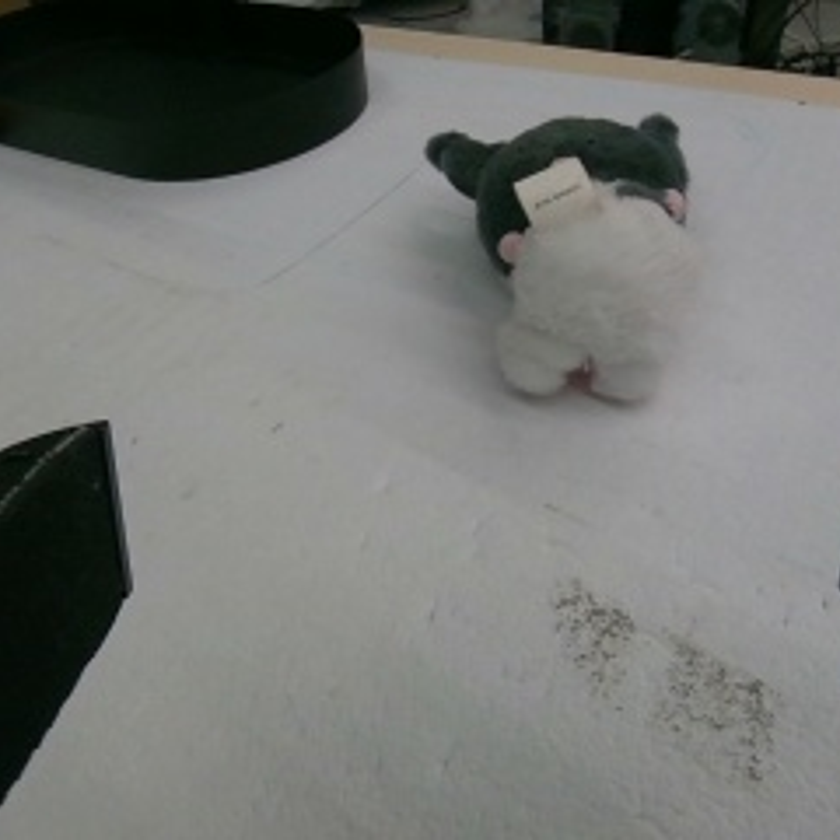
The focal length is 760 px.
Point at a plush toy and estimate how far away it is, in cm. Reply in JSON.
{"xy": [600, 264], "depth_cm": 18.9}
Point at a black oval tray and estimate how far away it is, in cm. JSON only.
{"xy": [162, 92], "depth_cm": 44.8}
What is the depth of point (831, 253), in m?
0.261
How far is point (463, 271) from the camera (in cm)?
27.8
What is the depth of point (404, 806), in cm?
14.8
